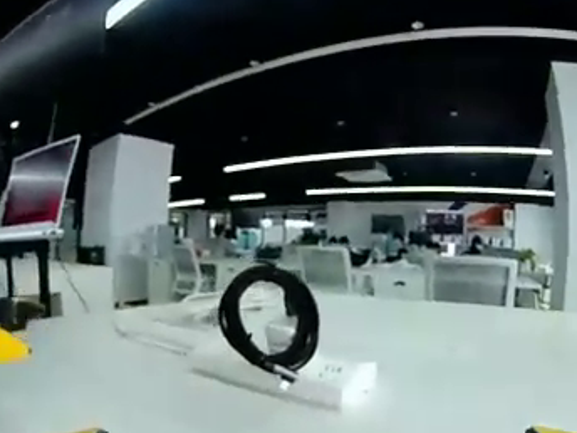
Say the depth of the spot at (x=317, y=168). A rough figure will do. Don't use digits.
five hundred thirty centimetres
What is the distance between the spot at (x=413, y=51) and the spot at (x=317, y=168), measured point to point? A rough figure will do. Don't use digits.
two hundred sixty-two centimetres
Report the depth value at the spot at (x=37, y=193). A rough figure will do. Don't use digits.
seventy-eight centimetres
